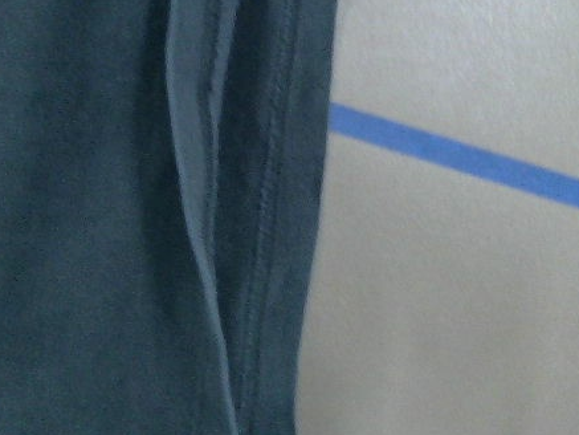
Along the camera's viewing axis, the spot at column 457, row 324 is 20.5 cm out.
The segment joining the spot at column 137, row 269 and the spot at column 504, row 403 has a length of 12.6 cm.
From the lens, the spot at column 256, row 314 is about 19.2 cm away.
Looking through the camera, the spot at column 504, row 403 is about 20.5 cm away.
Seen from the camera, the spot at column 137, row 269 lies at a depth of 18.9 cm.
